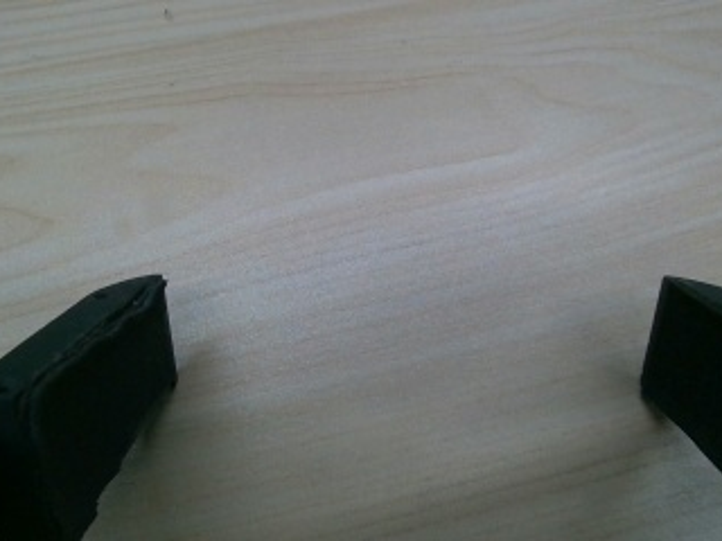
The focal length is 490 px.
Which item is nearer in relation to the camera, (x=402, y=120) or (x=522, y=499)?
(x=522, y=499)

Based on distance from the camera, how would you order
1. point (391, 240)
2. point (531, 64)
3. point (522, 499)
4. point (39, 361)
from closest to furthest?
point (39, 361)
point (522, 499)
point (391, 240)
point (531, 64)

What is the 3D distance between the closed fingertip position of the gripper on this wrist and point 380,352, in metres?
0.018

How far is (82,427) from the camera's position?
0.211 ft

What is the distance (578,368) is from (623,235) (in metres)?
0.035

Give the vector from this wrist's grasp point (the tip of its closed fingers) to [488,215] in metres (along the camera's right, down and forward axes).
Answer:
(0.019, -0.019, 0.002)

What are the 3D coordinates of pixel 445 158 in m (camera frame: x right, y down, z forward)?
(0.021, -0.028, 0.121)

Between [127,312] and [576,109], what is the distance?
118 mm

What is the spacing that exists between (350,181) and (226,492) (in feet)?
0.237

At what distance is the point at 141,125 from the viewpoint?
12.7 centimetres

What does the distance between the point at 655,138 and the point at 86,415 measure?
0.449 feet

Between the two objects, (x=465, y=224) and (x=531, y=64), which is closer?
(x=465, y=224)

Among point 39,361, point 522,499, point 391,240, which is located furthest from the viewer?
point 391,240

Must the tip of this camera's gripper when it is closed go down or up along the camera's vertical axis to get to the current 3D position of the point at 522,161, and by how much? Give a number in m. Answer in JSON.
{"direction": "up", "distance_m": 0.033}

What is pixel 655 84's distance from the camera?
132 millimetres

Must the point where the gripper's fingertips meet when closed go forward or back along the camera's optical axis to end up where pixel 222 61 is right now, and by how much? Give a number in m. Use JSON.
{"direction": "forward", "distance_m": 0.025}

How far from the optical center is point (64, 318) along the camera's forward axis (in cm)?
7.3

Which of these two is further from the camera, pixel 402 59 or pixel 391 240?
pixel 402 59

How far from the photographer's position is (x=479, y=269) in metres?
0.108

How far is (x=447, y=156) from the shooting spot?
12.1 centimetres

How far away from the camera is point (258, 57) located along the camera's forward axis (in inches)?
5.42

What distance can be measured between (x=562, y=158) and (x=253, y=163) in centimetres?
7.7

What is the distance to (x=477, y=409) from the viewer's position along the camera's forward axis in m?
0.095

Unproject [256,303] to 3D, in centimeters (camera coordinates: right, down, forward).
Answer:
(-2.2, 0.7, 10.5)

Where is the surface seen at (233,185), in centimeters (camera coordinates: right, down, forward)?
(-3.1, -2.0, 11.8)

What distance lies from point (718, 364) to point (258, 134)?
0.350ft

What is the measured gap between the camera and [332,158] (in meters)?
0.122
